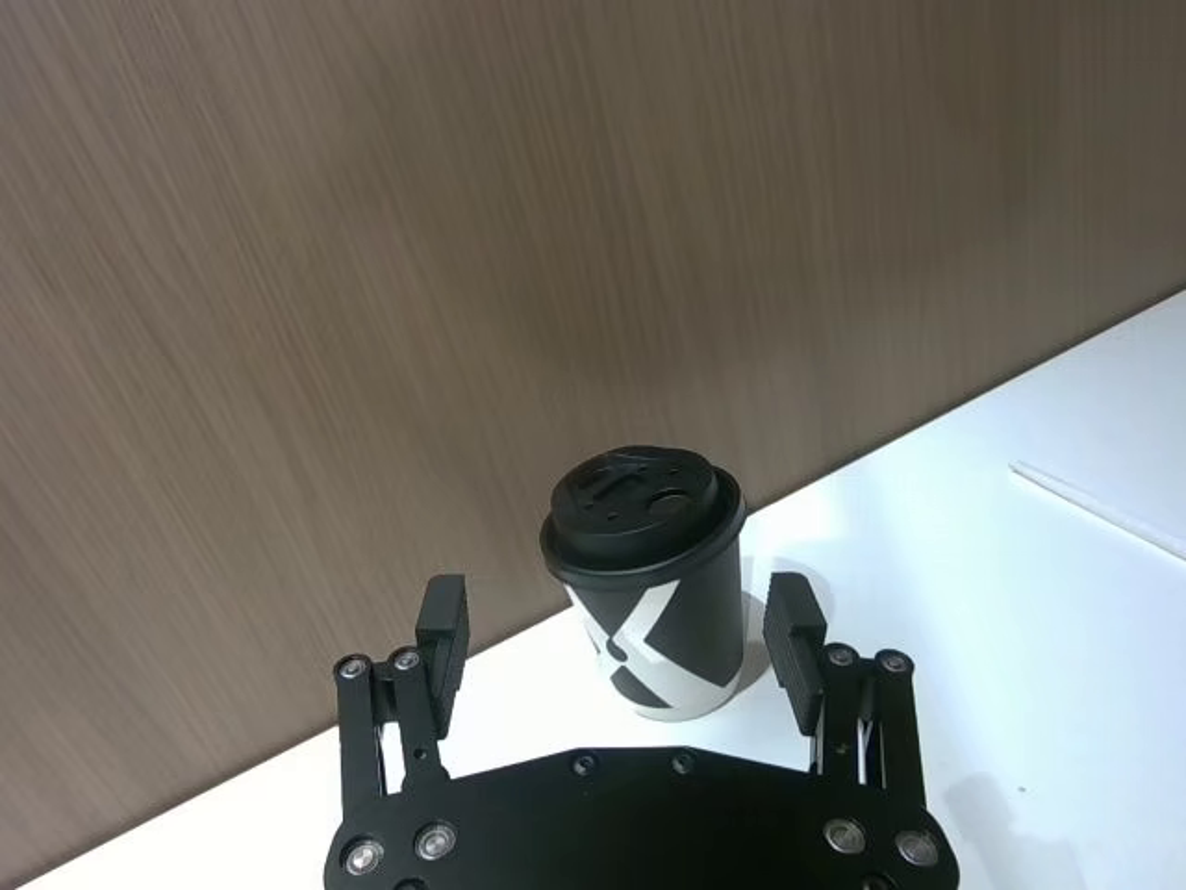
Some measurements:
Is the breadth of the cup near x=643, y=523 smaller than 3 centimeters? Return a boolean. false
